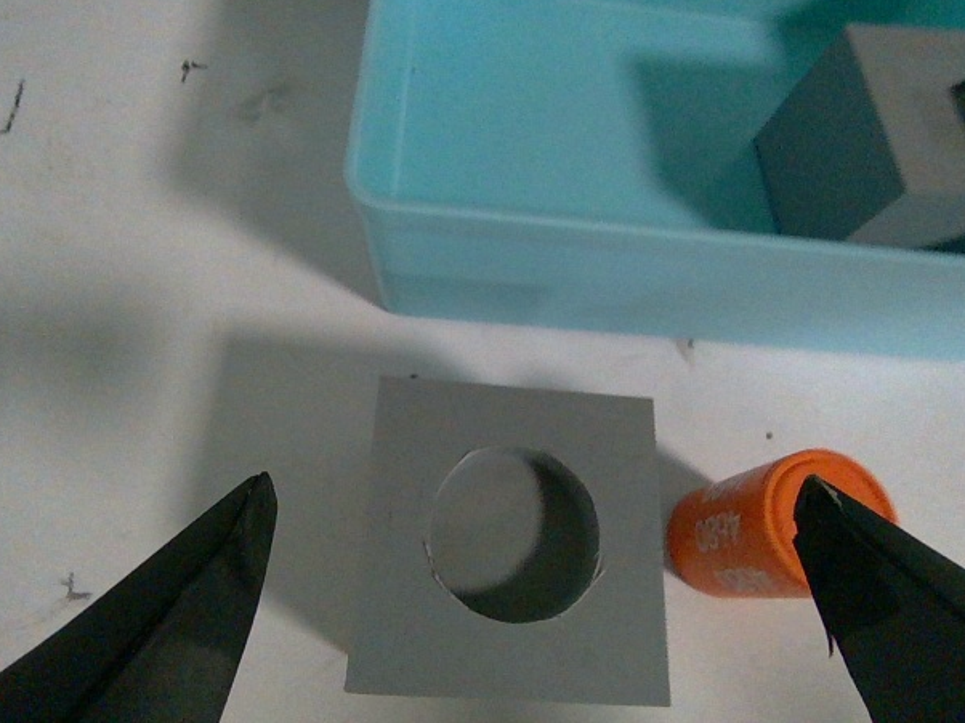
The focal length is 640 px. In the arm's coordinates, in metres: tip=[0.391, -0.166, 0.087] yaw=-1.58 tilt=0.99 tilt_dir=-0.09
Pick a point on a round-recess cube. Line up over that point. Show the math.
Round-recess cube: pixel (417, 593)
Where the gripper would land: (447, 566)
Error right in the picture ≈ -0.009 m
Error up in the picture ≈ -0.008 m
Picture right, in the arm's axes = (cos(yaw), sin(yaw)) = (cos(-1.58), sin(-1.58)) = (-0.009, -1.000)
Picture up, in the arm's axes = (-sin(yaw), cos(yaw)) = (1.000, -0.009)
Move = error right × picture right + error up × picture up = -0.009 × (-0.009, -1.000) + (-0.008) × (1.000, -0.009) = (-0.008, 0.009) m
Goal = tip + move = (0.391, -0.166) + (-0.008, 0.009) = (0.383, -0.157) m
Distance to move = √((-0.008)² + 0.009²) = 0.012 m
Lined up already (within 0.02 m)? 0.012 < 0.02, so yes
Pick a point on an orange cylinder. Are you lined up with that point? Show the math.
Orange cylinder: pixel (747, 534)
Where the gripper would land: (447, 566)
Error right in the picture ≈ 0.096 m
Error up in the picture ≈ 0.013 m
Picture right, in the arm's axes = (cos(yaw), sin(yaw)) = (cos(-1.58), sin(-1.58)) = (-0.009, -1.000)
Picture up, in the arm's axes = (-sin(yaw), cos(yaw)) = (1.000, -0.009)
Move = error right × picture right + error up × picture up = 0.096 × (-0.009, -1.000) + 0.013 × (1.000, -0.009) = (0.012, -0.096) m
Goal = tip + move = (0.391, -0.166) + (0.012, -0.096) = (0.403, -0.262) m
Distance to move = √(0.012² + (-0.096)²) = 0.097 m
Lined up (within 0.02 m)? 0.097 ≥ 0.02, so no
